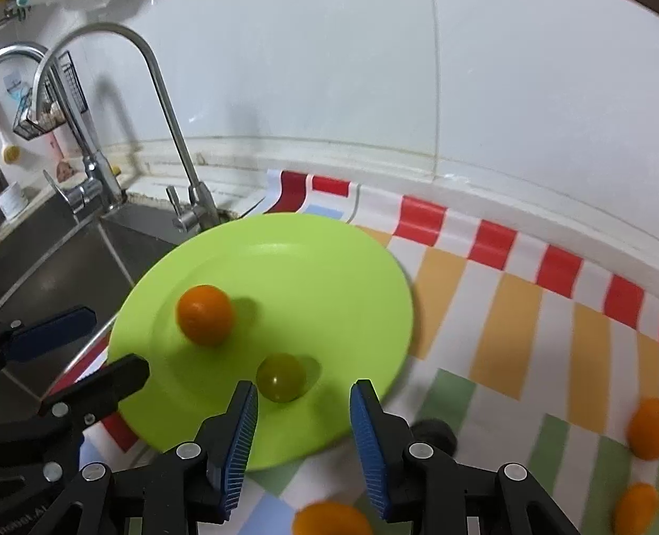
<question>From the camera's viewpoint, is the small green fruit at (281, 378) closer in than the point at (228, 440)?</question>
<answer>No.</answer>
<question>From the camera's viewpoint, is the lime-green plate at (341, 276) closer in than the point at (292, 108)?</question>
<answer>Yes.</answer>
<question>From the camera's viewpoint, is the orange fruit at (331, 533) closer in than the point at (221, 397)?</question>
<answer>Yes.</answer>
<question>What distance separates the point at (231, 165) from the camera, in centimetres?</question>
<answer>39.0 centimetres.</answer>
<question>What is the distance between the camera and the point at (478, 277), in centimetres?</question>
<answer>24.4 centimetres.</answer>
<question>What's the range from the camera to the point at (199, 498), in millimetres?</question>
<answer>57 millimetres.</answer>
